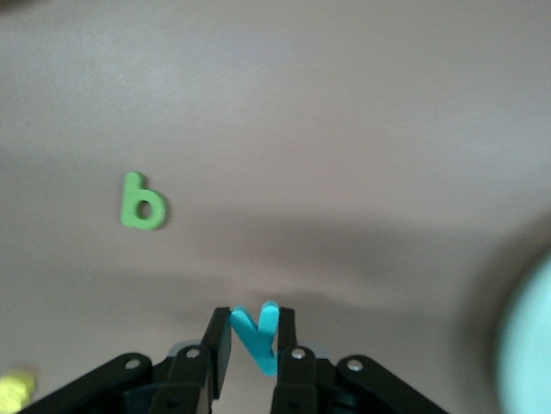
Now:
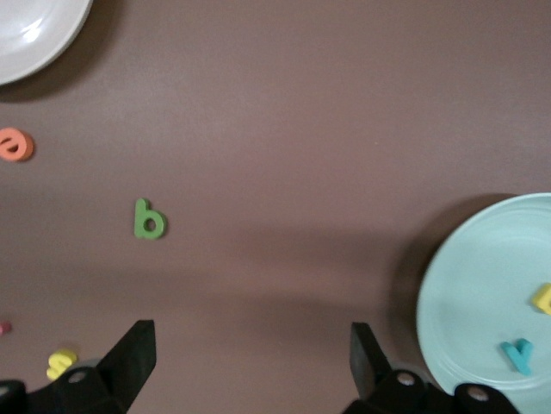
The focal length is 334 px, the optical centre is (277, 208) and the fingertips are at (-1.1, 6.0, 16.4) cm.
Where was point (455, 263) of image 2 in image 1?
out of view
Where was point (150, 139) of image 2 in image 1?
[148, 89]
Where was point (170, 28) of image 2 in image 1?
out of view
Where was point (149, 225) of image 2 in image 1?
[143, 210]
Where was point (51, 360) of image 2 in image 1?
[1, 387]
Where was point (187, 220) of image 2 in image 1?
[196, 206]
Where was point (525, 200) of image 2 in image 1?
out of view
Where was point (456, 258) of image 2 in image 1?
out of view
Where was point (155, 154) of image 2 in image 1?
[155, 111]
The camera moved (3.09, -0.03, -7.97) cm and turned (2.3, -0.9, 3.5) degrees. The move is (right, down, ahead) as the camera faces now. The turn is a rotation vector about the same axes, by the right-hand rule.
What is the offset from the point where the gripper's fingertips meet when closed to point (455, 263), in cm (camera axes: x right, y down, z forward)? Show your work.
In image 1: out of view, so can't triangulate
Estimated depth ~ 28.1 cm
Right of the camera = (x - centre x) * depth / focal length = (455 - 277) * 28.1 / 334 = 15.0 cm
Down from the camera = (y - centre y) * depth / focal length = (263 - 208) * 28.1 / 334 = 4.6 cm
Offset = (right, down, depth) - fingertips = (15.0, 4.6, 28.1) - (-1.1, 6.0, 16.4) = (16.1, -1.4, 11.7) cm
Would the fingertips close on that exact spot? no
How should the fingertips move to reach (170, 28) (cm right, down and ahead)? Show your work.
In image 1: out of view, so can't triangulate
Estimated depth ~ 26.6 cm
Right of the camera ~ -8.7 cm
Down from the camera ~ -14.5 cm
Offset = (right, down, depth) - fingertips = (-8.7, -14.5, 26.6) - (-1.1, 6.0, 16.4) = (-7.6, -20.5, 10.2) cm
Would the fingertips close on that exact spot? no
